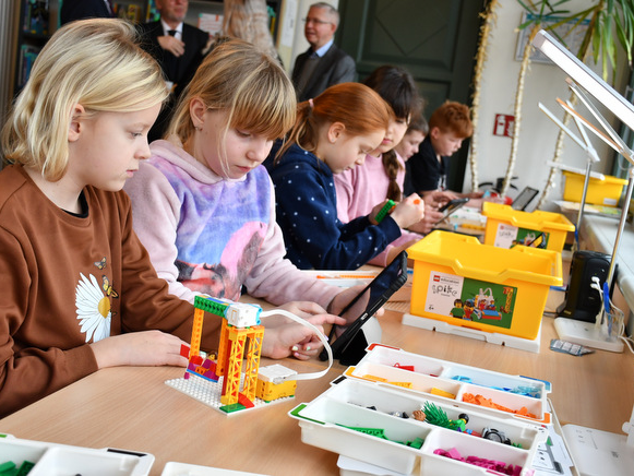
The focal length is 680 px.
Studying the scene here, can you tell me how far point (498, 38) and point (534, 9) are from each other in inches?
11.6

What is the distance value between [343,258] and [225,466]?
4.27 ft

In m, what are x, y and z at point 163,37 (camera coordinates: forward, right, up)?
(3.62, -0.81, 1.06)

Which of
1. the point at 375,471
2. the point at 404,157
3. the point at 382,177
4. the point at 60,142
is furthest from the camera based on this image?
the point at 404,157

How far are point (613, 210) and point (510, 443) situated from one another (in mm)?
2784

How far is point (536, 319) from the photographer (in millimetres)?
1434

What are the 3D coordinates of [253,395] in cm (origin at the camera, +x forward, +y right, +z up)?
(94, -9, -22)

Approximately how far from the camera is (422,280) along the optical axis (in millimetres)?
1522

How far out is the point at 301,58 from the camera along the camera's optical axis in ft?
13.8

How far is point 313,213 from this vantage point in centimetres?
198

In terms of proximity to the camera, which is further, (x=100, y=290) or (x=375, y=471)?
(x=100, y=290)

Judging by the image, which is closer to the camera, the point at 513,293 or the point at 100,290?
the point at 100,290

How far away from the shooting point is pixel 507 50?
4.75 metres

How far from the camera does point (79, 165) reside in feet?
3.59

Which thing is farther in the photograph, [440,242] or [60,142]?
[440,242]

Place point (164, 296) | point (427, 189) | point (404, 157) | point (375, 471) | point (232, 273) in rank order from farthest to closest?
point (427, 189) → point (404, 157) → point (232, 273) → point (164, 296) → point (375, 471)

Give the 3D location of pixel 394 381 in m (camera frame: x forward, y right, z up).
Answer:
(1.06, 0.12, -0.22)

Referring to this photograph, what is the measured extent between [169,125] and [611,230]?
6.56 ft

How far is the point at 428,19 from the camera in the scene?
4.85 meters

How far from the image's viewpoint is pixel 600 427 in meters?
1.08

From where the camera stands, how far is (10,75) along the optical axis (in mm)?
4442

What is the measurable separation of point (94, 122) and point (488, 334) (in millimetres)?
904

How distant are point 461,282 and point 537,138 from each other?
11.7 ft
